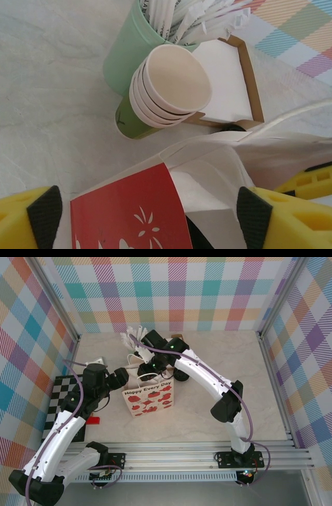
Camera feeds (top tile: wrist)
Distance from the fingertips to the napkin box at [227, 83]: 17 inches.
